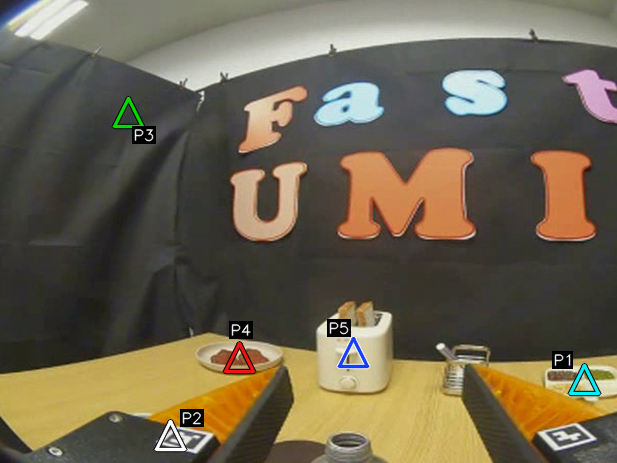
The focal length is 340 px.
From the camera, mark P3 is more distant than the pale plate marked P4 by 0.229 meters.
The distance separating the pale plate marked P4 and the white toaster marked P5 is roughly 0.405 meters.
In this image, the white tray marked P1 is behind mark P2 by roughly 0.354 meters.
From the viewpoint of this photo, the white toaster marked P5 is 0.584 meters away.
